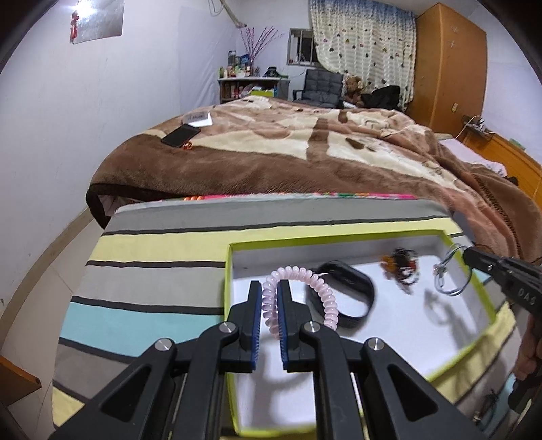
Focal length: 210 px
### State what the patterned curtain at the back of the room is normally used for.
covering a window

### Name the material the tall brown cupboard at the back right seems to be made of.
wood

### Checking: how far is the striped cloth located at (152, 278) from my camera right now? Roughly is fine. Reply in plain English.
The camera is 18 cm from the striped cloth located at (152, 278).

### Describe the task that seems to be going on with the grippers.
moving small accessories into or out of a bin

